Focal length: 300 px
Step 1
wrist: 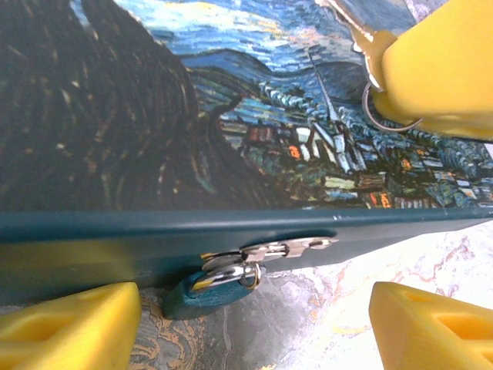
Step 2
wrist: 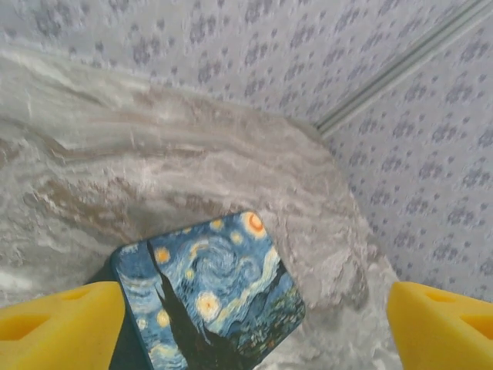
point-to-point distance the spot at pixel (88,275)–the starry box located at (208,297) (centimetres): 11
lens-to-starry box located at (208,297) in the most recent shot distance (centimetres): 25
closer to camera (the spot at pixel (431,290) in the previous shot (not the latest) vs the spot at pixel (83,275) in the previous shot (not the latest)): spot at pixel (83,275) in the previous shot (not the latest)
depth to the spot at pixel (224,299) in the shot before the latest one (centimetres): 9
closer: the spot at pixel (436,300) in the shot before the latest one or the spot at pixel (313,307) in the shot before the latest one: spot at pixel (436,300) in the shot before the latest one
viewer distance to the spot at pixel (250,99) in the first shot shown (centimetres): 6
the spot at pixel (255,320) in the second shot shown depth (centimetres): 27
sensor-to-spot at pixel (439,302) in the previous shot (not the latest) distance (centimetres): 7
